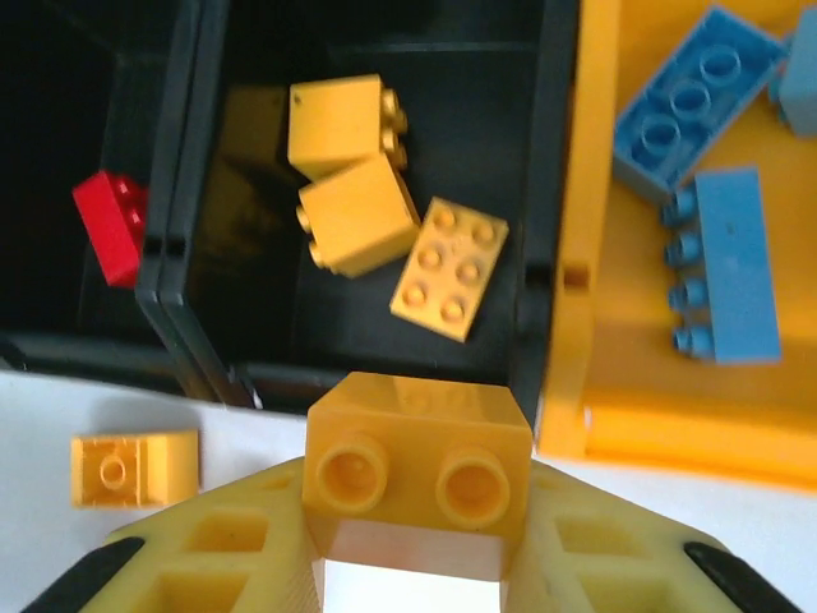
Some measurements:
If some code reports x(the short blue brick seen at (724,63)) > x(the yellow studded plastic brick seen at (452,261)) for this photo, which way across the image, right or left, does its x-axis run?

Right.

Which side of the yellow studded plastic brick seen at (452,261), left or right from the camera's view, is farther from the short blue brick seen at (724,63) for a hand to reach in?

Left.

